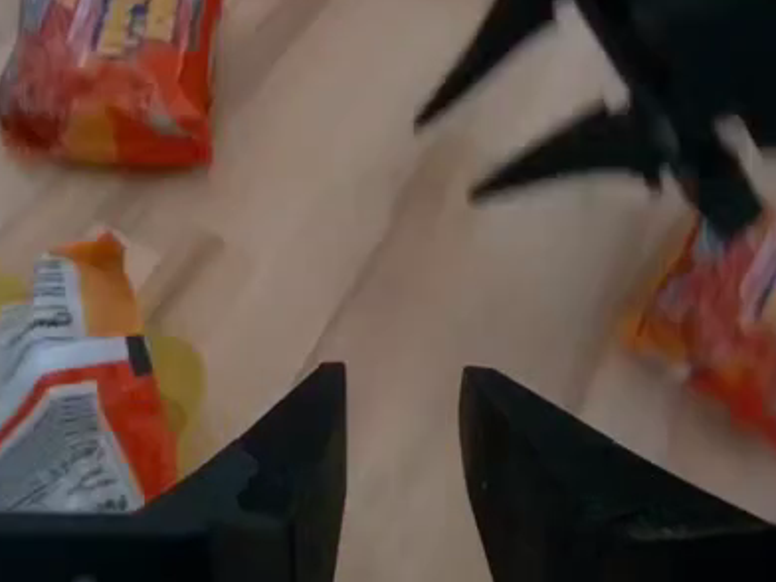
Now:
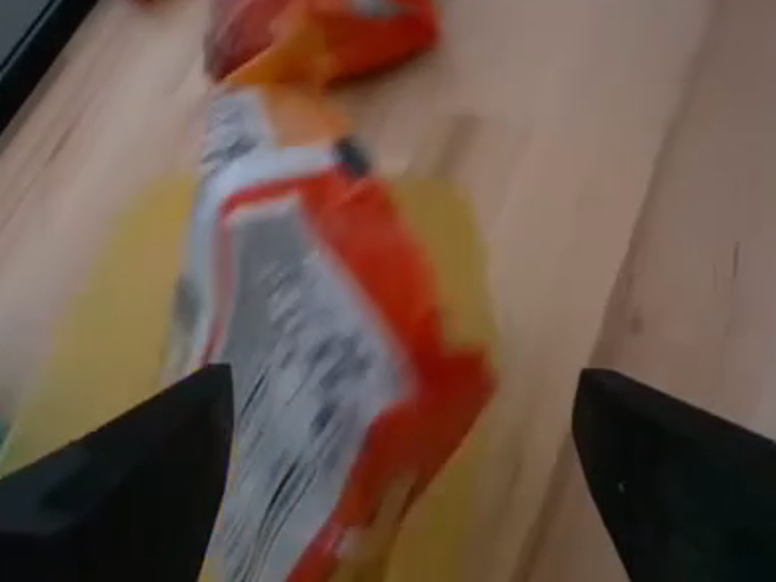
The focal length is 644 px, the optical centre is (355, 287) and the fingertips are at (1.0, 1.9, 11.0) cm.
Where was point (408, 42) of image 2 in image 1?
[184, 157]
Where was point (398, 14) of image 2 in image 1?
[183, 137]
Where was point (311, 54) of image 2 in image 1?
[100, 138]
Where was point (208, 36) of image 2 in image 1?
[6, 79]
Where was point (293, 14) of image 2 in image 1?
[95, 103]
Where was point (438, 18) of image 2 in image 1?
[212, 138]
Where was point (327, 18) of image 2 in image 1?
[123, 117]
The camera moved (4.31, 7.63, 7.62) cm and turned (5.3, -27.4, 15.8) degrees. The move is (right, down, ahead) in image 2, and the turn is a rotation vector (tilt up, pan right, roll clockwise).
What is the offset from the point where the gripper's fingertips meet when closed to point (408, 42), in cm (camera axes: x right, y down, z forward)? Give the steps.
In image 1: (184, 157)
Lens distortion: small
Corrected for the turn = (184, 157) rotated by (-5.3, 27.4, -15.8) degrees = (474, 228)
Shift in y = 228 - 42 = 186 px
Pixels from centre = 228 - 287 = -59 px
Depth = (focal length * move down - pixels from centre * move ahead) / shift = (644 * 7.63 - (-59) * 7.62) / 186 = (4913.72 - (-449.58)) / 186 = 5363.3 / 186 = 28.8 cm
Right of the camera = (x - centre x) * depth / focal length = (408 - 355) * 28.8 / 644 = 2.4 cm
Down from the camera = (y - centre y) * depth / focal length = (42 - 287) * 28.8 / 644 = -11.0 cm
From the fingertips = (right, down, depth) - fingertips = (2.4, -11.0, 28.8) - (1.0, 1.9, 11.0) = (1.4, -12.9, 17.8) cm
Between the fingers? no
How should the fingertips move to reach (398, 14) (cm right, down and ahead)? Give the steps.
In image 1: (183, 137)
Lens distortion: small
Corrected for the turn = (183, 137) rotated by (-5.3, 27.4, -15.8) degrees = (468, 210)
Shift in y = 210 - 14 = 196 px
Pixels from centre = 210 - 287 = -77 px
Depth = (focal length * move down - pixels from centre * move ahead) / shift = (644 * 7.63 - (-77) * 7.62) / 196 = (4913.72 - (-586.74)) / 196 = 5500.46 / 196 = 28.1 cm
Right of the camera = (x - centre x) * depth / focal length = (398 - 355) * 28.1 / 644 = 1.9 cm
Down from the camera = (y - centre y) * depth / focal length = (14 - 287) * 28.1 / 644 = -11.9 cm
From the fingertips = (right, down, depth) - fingertips = (1.9, -11.9, 28.1) - (1.0, 1.9, 11.0) = (0.9, -13.8, 17.1) cm
Between the fingers? no
